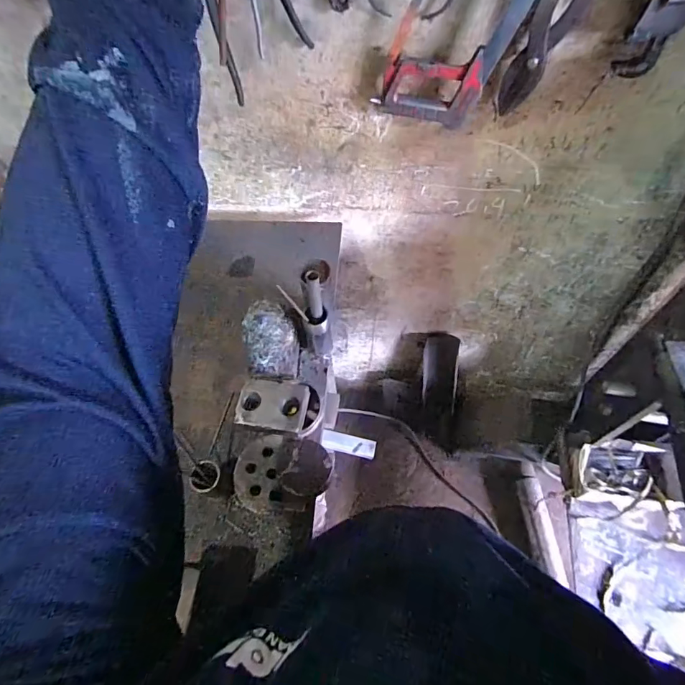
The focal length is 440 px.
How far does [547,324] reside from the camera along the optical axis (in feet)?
3.83

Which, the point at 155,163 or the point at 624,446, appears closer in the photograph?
the point at 155,163

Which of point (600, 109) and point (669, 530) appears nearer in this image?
point (600, 109)

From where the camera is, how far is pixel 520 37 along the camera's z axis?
1.952ft

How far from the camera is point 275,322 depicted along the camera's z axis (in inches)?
25.79

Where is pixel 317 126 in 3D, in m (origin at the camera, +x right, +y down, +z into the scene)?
(-0.042, -0.371, 0.747)

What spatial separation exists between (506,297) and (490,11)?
646 millimetres

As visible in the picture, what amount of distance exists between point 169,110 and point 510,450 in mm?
1432

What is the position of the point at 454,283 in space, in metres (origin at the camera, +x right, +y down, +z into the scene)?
(0.272, -0.142, 1.062)

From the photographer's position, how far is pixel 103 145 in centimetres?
21.6

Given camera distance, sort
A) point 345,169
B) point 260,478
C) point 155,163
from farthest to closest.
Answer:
1. point 345,169
2. point 260,478
3. point 155,163

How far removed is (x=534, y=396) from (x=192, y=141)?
1.36m

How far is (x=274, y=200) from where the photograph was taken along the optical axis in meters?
0.90

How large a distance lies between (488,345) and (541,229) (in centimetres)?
46.4

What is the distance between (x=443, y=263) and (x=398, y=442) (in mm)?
752

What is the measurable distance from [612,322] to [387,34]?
0.91 m

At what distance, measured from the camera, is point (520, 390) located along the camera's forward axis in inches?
55.57

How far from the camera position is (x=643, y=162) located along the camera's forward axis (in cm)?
75.0

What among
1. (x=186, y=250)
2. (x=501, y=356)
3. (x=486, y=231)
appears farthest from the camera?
(x=501, y=356)

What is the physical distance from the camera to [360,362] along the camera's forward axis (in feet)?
4.72

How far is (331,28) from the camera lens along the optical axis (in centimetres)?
61.9

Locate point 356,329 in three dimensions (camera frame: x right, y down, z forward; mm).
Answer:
(41, -37, 1288)
